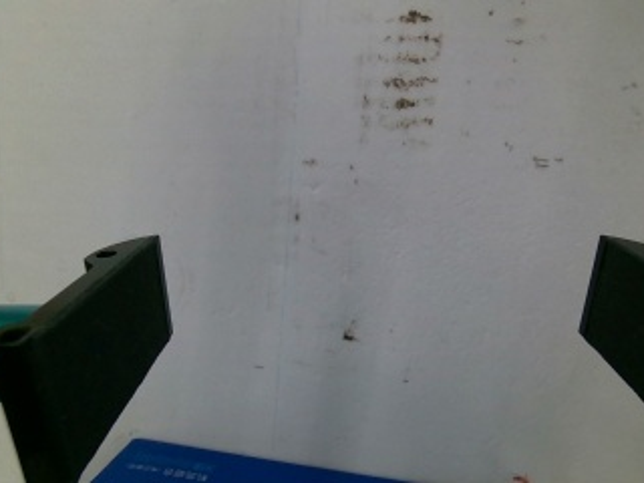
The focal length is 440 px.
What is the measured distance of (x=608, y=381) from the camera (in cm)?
24.3

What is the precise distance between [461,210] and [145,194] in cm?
18.3

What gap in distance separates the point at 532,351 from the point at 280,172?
0.176 metres

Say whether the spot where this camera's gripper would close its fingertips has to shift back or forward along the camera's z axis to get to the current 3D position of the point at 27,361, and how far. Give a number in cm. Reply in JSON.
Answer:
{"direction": "back", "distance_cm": 5.5}

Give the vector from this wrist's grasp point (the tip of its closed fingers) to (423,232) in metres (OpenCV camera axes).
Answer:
(0.044, -0.007, 0.133)

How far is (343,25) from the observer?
0.237 meters

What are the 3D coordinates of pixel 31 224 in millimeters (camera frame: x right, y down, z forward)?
(-177, -10, 271)

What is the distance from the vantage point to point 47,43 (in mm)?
257

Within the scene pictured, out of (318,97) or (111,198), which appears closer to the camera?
(318,97)

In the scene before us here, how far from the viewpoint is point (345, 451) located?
0.872 ft

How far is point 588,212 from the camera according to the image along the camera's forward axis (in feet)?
0.764

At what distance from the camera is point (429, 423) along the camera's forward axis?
10.14 inches

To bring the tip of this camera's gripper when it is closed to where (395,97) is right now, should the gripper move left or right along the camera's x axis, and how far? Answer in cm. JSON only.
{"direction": "right", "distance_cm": 2.7}

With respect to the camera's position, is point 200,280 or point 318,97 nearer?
point 318,97

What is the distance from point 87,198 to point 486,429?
274 millimetres

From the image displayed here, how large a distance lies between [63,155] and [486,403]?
29.0 cm

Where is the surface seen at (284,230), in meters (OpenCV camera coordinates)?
(-0.021, -0.006, 0.253)

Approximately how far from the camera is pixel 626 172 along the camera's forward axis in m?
0.228

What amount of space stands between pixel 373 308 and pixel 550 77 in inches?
6.23

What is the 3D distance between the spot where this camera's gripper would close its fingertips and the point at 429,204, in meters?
0.141

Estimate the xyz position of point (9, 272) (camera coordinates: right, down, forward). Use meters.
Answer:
(-0.195, 0.019, 0.277)

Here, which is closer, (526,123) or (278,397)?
(526,123)

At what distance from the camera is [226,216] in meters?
0.256

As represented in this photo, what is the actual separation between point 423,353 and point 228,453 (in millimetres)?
137

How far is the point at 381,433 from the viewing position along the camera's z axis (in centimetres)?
26.2
